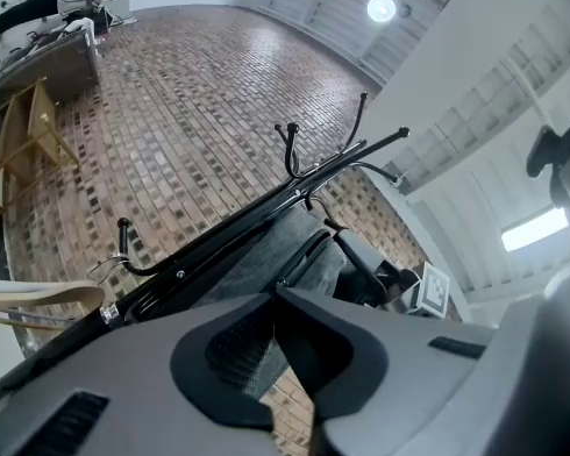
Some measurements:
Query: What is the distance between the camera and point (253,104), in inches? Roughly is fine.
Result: approximately 45 in
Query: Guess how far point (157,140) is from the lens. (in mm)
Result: approximately 781 mm
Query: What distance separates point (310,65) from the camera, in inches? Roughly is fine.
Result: approximately 72 in
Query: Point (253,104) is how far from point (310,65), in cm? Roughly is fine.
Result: approximately 155 cm
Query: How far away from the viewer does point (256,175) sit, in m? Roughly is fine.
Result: approximately 0.95 m
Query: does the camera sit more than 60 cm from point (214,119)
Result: yes
